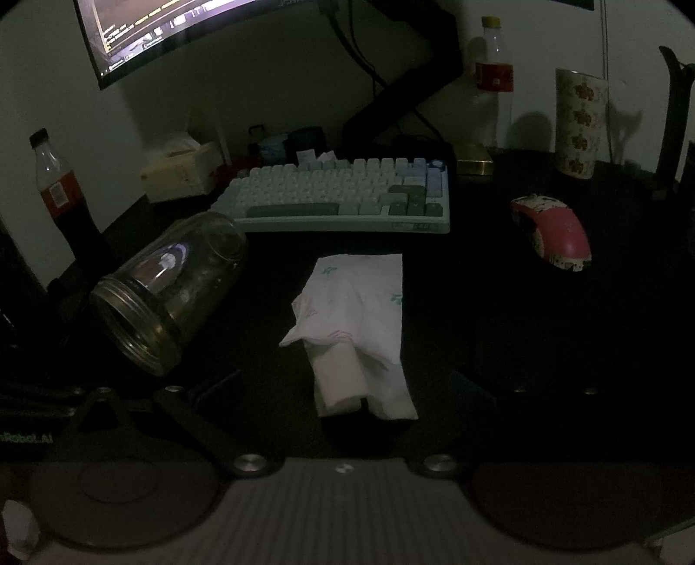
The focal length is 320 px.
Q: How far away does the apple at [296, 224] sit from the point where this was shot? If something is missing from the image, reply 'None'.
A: None
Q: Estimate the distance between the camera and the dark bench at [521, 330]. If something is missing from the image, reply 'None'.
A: 21.7 centimeters
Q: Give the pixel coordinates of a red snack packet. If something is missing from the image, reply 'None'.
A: None
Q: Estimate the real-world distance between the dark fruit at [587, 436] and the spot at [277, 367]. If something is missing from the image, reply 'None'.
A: None
